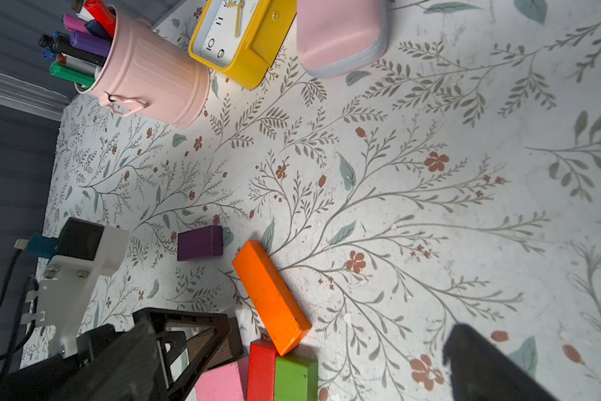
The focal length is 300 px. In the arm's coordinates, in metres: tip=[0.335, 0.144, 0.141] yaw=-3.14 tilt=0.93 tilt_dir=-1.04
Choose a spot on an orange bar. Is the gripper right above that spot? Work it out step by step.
Orange bar: at (287, 325)
Spot straight below the gripper: (418, 304)
Error right in the image: about -0.098 m
Error up in the image: about -0.020 m
Image right, in the arm's axes = (cos(yaw), sin(yaw)) = (cos(-3.14), sin(-3.14)) = (-1.000, -0.002)
Image up, in the arm's axes = (-sin(yaw), cos(yaw)) = (0.002, -1.000)
Move = error right * image right + error up * image up = -0.098 * (-1.000, -0.002) + (-0.020) * (0.002, -1.000) = (0.098, 0.020) m
Target = tip + move = (0.335, 0.144) + (0.098, 0.020) = (0.433, 0.164) m
Distance to move = sqrt(0.098^2 + 0.020^2) = 0.100 m
Lined up (within 0.02 m)? 0.100 >= 0.02, so no
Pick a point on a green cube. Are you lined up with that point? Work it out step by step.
Green cube: at (296, 370)
Spot straight below the gripper: (418, 304)
Error right in the image: about -0.089 m
Error up in the image: about -0.047 m
Image right, in the arm's axes = (cos(yaw), sin(yaw)) = (cos(-3.14), sin(-3.14)) = (-1.000, -0.002)
Image up, in the arm's axes = (-sin(yaw), cos(yaw)) = (0.002, -1.000)
Move = error right * image right + error up * image up = -0.089 * (-1.000, -0.002) + (-0.047) * (0.002, -1.000) = (0.089, 0.047) m
Target = tip + move = (0.335, 0.144) + (0.089, 0.047) = (0.424, 0.191) m
Distance to move = sqrt(0.089^2 + 0.047^2) = 0.101 m
Lined up (within 0.02 m)? 0.101 >= 0.02, so no
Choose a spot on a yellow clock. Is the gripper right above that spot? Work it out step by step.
Yellow clock: at (252, 6)
Spot straight below the gripper: (418, 304)
Error right in the image: about -0.133 m
Error up in the image: about 0.264 m
Image right, in the arm's axes = (cos(yaw), sin(yaw)) = (cos(-3.14), sin(-3.14)) = (-1.000, -0.002)
Image up, in the arm's axes = (-sin(yaw), cos(yaw)) = (0.002, -1.000)
Move = error right * image right + error up * image up = -0.133 * (-1.000, -0.002) + 0.264 * (0.002, -1.000) = (0.134, -0.264) m
Target = tip + move = (0.335, 0.144) + (0.134, -0.264) = (0.469, -0.120) m
Distance to move = sqrt(0.134^2 + (-0.264)^2) = 0.296 m
Lined up (within 0.02 m)? 0.296 >= 0.02, so no
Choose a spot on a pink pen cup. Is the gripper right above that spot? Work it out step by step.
Pink pen cup: at (151, 79)
Spot straight below the gripper: (418, 304)
Error right in the image: about -0.244 m
Error up in the image: about 0.203 m
Image right, in the arm's axes = (cos(yaw), sin(yaw)) = (cos(-3.14), sin(-3.14)) = (-1.000, -0.002)
Image up, in the arm's axes = (-sin(yaw), cos(yaw)) = (0.002, -1.000)
Move = error right * image right + error up * image up = -0.244 * (-1.000, -0.002) + 0.203 * (0.002, -1.000) = (0.244, -0.203) m
Target = tip + move = (0.335, 0.144) + (0.244, -0.203) = (0.579, -0.059) m
Distance to move = sqrt(0.244^2 + (-0.203)^2) = 0.317 m
Lined up (within 0.02 m)? 0.317 >= 0.02, so no
